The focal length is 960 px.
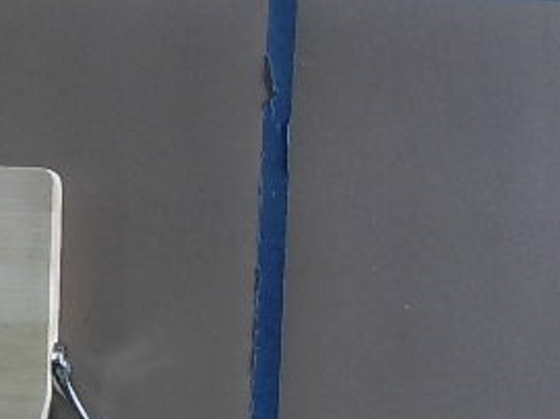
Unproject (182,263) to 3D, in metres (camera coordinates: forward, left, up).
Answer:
(0.351, 0.036, -0.020)

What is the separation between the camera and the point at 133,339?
13.66 inches

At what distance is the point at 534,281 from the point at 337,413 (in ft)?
0.284

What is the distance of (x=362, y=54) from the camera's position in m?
0.361

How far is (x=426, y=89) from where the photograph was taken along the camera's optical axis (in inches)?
14.23

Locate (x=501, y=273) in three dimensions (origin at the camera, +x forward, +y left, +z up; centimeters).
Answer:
(35.6, -8.1, -2.4)

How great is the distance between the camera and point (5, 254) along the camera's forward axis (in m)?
0.334

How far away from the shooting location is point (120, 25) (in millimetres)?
357

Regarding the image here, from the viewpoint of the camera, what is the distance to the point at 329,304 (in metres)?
0.352

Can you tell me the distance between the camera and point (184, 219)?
352 millimetres

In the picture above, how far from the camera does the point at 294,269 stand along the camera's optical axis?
0.353 metres

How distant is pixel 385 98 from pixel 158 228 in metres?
0.096

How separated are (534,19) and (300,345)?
147 mm

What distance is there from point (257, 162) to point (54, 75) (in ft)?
0.268

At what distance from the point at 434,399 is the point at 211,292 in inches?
3.58

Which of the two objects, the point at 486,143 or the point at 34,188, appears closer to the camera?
the point at 34,188

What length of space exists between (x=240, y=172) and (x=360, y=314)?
0.069 m

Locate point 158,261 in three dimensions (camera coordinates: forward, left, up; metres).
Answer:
(0.350, 0.045, -0.019)

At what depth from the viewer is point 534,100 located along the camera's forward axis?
363 mm
